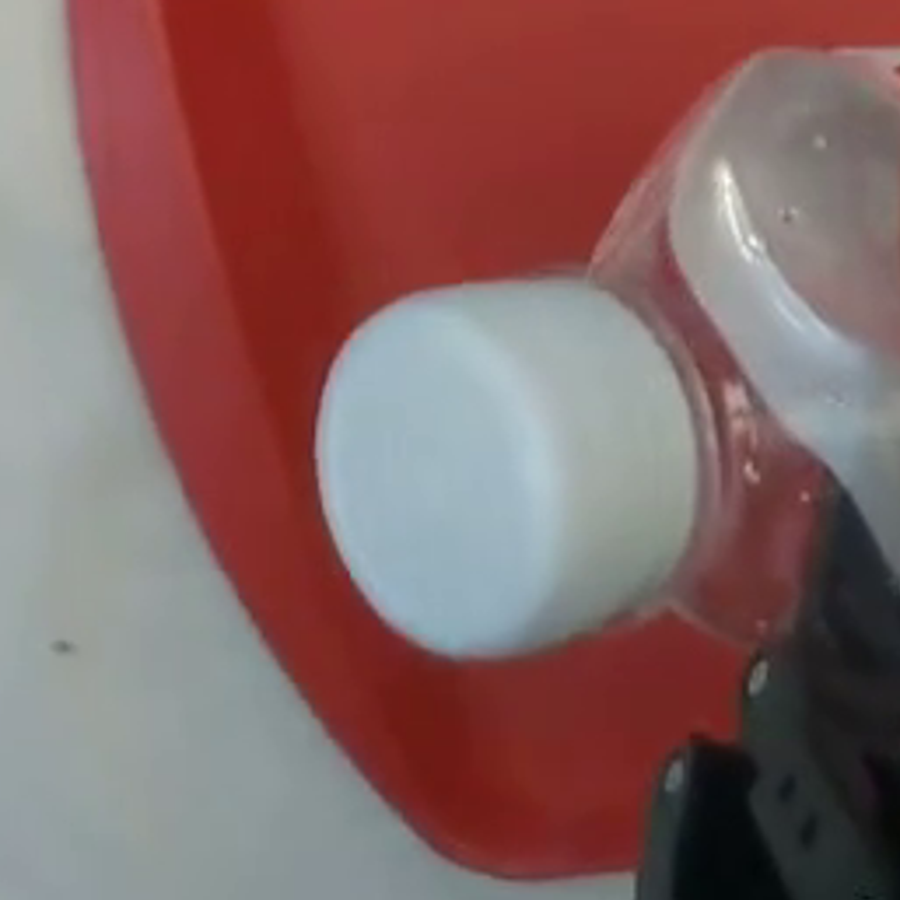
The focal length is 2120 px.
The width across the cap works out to 4.4 centimetres.
